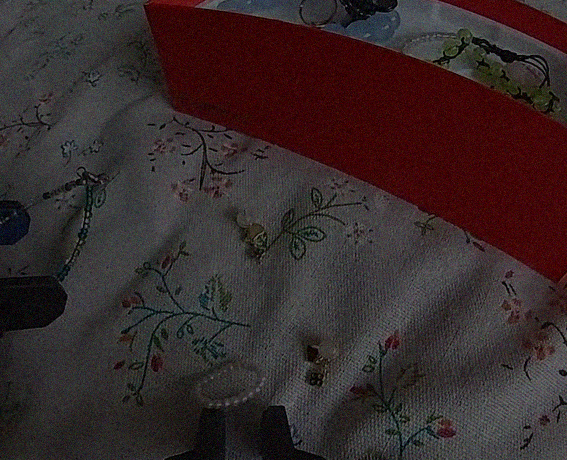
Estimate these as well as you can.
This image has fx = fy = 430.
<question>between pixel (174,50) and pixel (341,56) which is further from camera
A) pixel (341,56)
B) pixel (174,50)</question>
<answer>B</answer>
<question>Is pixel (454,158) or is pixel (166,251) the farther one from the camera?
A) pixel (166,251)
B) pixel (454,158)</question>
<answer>A</answer>
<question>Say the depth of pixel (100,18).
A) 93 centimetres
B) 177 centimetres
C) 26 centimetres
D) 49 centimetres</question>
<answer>C</answer>
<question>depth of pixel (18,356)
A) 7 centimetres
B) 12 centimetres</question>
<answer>B</answer>
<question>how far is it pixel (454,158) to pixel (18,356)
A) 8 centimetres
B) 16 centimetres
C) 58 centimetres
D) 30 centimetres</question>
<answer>B</answer>
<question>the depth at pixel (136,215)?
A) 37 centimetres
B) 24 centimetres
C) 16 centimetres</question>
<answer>C</answer>
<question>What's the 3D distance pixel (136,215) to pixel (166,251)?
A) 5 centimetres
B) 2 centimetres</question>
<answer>B</answer>
